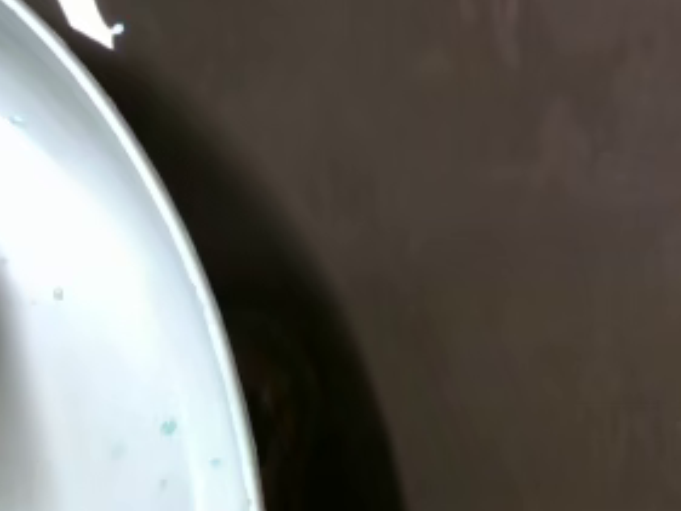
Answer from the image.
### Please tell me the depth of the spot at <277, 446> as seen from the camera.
About 10.1 cm.

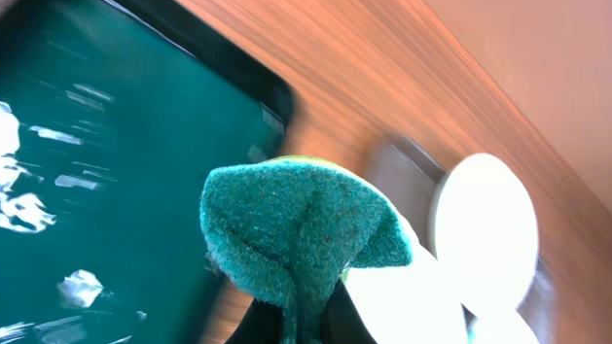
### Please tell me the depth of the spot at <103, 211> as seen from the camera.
About 20.1 cm.

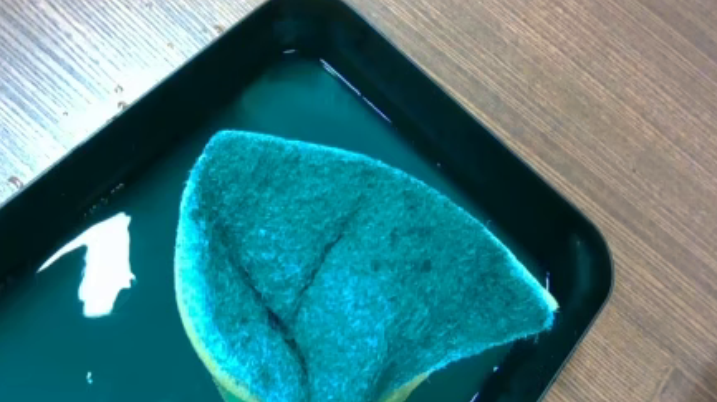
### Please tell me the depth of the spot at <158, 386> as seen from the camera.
About 19.9 cm.

